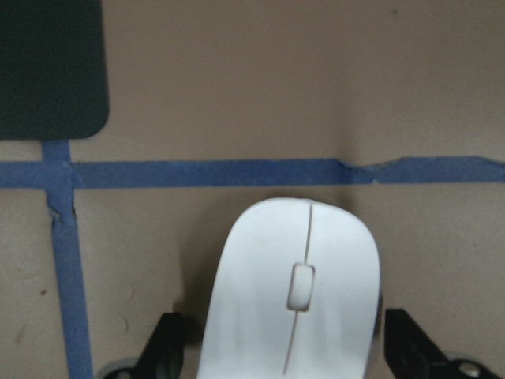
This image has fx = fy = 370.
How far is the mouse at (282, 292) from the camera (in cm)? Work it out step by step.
Actual span ≈ 5.7 cm
Opposite edges: (214, 282), (377, 308)
Span in pixels = √((377 - 214)² + (308 - 282)²) = 165 px
Distance = focal length × actual span / span in pixels = 370 × 5.7 / 165 = 12.8 cm
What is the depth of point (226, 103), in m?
0.130
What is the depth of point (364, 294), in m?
0.126
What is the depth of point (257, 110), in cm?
13.1
